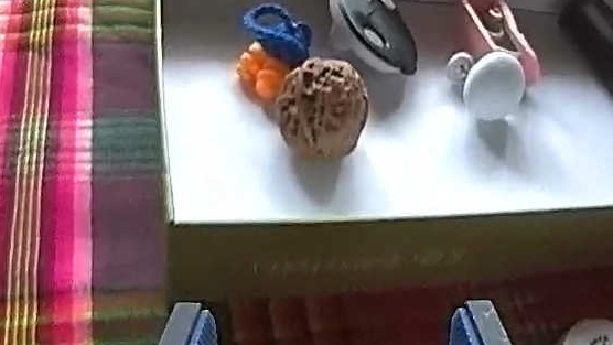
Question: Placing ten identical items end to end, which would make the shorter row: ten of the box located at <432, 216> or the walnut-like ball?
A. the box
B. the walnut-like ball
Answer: B

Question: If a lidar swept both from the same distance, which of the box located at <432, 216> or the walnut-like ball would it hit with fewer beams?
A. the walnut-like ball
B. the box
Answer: A

